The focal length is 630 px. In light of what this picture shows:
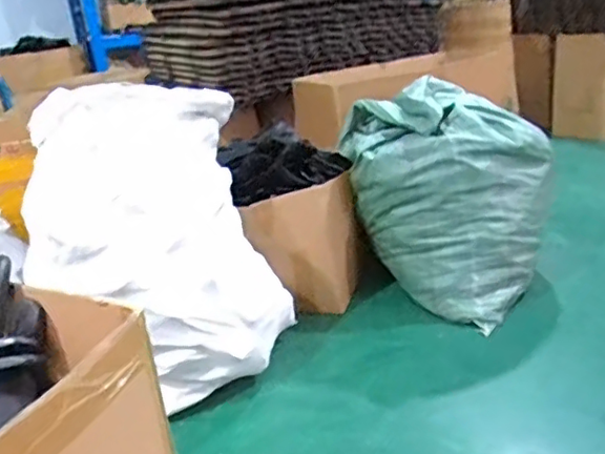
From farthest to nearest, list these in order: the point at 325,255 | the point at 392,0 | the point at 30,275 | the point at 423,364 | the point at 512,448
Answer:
the point at 392,0 → the point at 325,255 → the point at 423,364 → the point at 30,275 → the point at 512,448

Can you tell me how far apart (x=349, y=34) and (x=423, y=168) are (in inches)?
34.29

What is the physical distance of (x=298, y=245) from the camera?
1.685m

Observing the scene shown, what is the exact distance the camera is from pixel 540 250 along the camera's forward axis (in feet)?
5.789

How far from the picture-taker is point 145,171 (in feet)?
4.407

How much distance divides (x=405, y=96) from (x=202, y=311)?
821 mm

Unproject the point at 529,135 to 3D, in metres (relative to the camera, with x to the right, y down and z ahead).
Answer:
(0.615, -0.248, 1.698)

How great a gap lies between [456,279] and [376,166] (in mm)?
357

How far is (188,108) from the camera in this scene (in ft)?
4.775

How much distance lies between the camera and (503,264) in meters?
1.662

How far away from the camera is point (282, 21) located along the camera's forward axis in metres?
2.123

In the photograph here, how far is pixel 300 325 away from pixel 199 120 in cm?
59.7

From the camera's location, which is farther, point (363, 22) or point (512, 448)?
point (363, 22)

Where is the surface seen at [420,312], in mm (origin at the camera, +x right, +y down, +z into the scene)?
(323, 234, 1720)

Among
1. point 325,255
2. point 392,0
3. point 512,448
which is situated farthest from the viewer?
point 392,0

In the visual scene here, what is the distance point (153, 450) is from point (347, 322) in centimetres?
112.1

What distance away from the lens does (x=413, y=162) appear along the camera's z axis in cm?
158.7

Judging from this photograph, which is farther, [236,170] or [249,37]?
[249,37]

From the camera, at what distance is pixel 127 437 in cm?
61.4

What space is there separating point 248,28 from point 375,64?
52.2 centimetres

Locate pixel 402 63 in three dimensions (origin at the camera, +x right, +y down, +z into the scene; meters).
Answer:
(0.375, -0.610, 2.349)

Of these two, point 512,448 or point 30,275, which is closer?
point 512,448

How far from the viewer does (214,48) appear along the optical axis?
211.7 centimetres
